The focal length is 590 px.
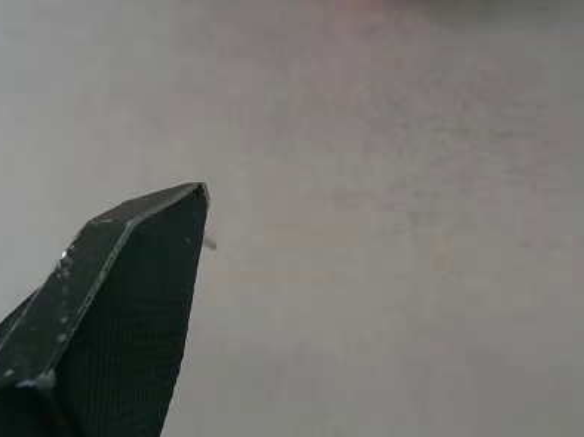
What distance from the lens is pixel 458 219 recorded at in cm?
18.6

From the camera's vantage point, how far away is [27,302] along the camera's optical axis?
0.07 metres

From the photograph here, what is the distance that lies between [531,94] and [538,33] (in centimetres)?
4.0

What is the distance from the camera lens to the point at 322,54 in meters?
0.24

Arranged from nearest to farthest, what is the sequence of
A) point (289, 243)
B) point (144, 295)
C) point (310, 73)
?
1. point (144, 295)
2. point (289, 243)
3. point (310, 73)

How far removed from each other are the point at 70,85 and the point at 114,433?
0.655 feet

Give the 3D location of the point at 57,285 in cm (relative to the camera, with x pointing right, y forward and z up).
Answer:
(-2.6, 7.0, -0.7)

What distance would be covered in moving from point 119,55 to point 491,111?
0.16 m

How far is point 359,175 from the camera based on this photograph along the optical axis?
201 millimetres

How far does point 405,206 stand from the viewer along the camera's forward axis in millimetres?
192

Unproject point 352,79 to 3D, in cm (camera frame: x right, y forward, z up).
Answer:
(2.4, 23.1, 5.6)

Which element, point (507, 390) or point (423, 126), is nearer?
point (507, 390)

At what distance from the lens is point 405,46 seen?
0.24 meters

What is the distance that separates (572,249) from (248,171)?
0.11m

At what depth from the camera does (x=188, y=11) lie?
267 millimetres

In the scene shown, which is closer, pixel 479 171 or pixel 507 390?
pixel 507 390

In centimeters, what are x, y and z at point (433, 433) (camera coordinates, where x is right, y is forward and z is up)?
(3.6, 14.8, -5.4)

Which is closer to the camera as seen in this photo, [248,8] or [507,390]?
[507,390]

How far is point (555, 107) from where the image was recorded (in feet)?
0.69

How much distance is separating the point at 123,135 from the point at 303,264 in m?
0.09

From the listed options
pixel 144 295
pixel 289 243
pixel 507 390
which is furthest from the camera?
pixel 289 243

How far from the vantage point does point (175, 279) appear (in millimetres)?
90

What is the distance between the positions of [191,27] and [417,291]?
16.0 centimetres
